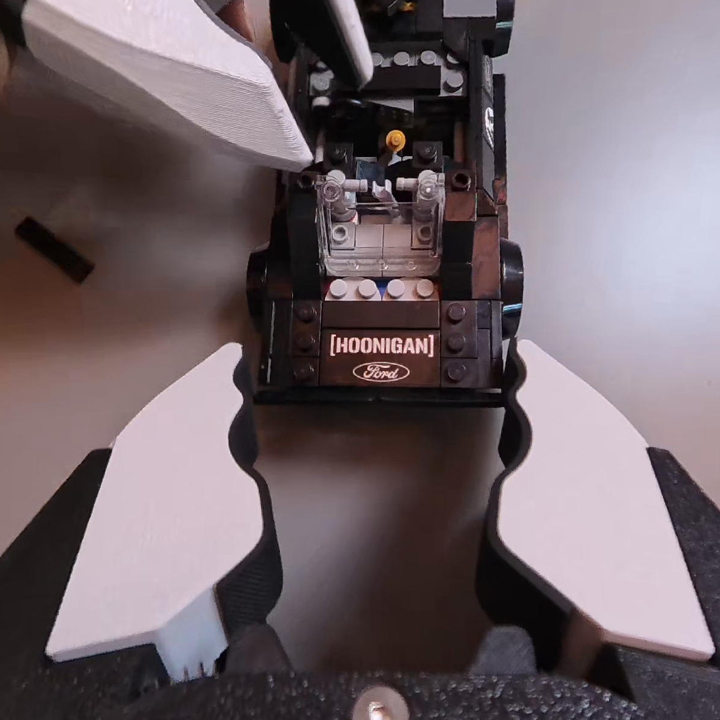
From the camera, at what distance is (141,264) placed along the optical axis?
0.574 feet

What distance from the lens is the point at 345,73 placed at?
0.407 feet

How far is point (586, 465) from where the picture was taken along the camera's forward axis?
0.083m

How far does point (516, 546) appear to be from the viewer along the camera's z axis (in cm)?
7.0

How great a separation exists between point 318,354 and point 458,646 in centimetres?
9.3

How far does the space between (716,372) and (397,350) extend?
100 mm

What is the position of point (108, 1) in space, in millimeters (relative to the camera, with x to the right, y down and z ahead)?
(-43, -61, 88)

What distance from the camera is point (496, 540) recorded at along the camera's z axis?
7.1cm

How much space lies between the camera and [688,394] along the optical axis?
144mm

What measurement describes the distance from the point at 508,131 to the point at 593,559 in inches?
5.87

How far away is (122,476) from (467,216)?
0.100 metres

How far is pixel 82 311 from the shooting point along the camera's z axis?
174mm

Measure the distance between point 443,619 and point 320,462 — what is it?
0.193 feet

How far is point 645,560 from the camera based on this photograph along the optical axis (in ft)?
0.218

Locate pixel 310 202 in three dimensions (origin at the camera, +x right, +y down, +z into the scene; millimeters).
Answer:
(-13, -42, 134)

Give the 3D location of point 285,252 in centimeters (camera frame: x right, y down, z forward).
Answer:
(-2.1, -3.1, 14.4)

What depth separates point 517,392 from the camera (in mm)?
103

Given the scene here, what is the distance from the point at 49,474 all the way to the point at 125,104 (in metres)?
0.120
